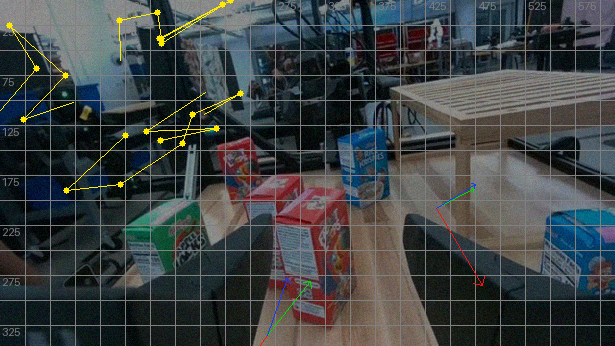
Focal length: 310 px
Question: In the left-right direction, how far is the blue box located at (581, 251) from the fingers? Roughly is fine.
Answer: Right: 16 cm.

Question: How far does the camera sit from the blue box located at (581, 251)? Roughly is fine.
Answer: Roughly 20 cm.

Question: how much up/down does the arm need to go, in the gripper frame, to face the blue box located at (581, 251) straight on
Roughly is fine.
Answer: Down: 6 cm.

